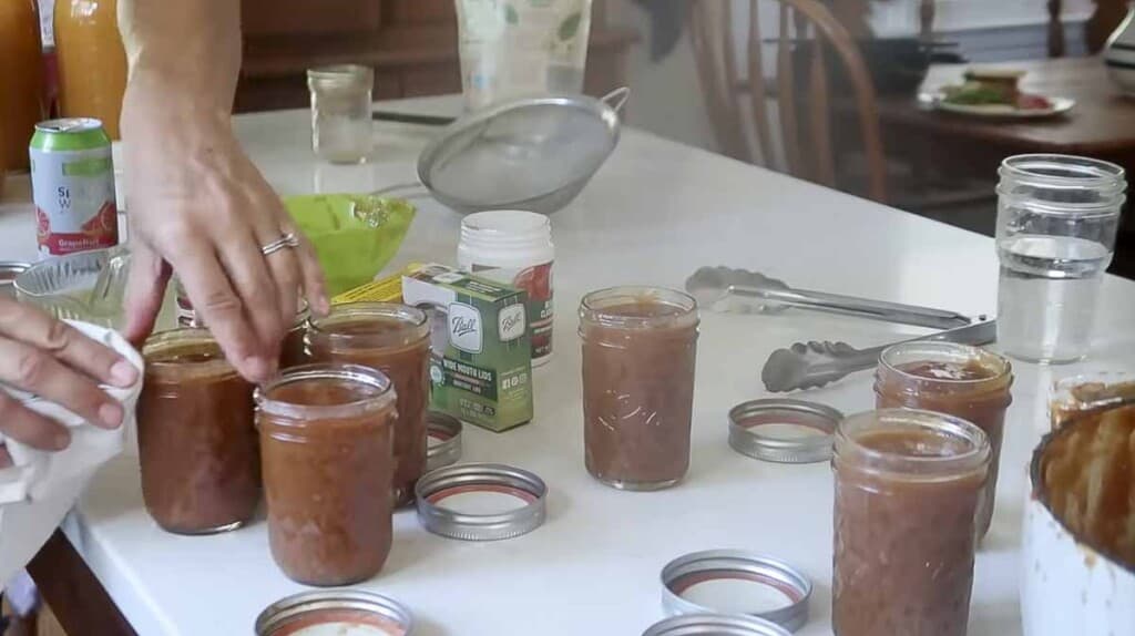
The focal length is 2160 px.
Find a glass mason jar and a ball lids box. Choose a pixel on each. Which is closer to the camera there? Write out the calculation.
Glass mason jar: at (328, 471), depth ~ 127.4 cm
Ball lids box: at (474, 346), depth ~ 147.8 cm
Comparison: 127.4 < 147.8
Answer: glass mason jar
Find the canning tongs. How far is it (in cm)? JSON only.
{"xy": [786, 296], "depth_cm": 174.3}
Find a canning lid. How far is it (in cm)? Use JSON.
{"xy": [736, 587], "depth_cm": 128.5}
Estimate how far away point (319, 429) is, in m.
1.271
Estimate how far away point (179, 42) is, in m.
1.537
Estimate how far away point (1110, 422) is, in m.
1.174
